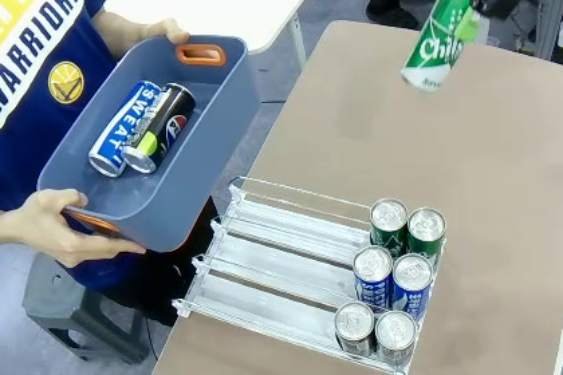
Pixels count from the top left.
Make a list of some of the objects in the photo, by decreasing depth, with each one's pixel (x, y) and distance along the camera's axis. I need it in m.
gray plastic stool: [54, 300]; 1.384 m
blue soda can: [371, 265]; 0.614 m
blue soda can: [412, 273]; 0.601 m
black soda can: [168, 115]; 0.575 m
blue soda can: [106, 156]; 0.566 m

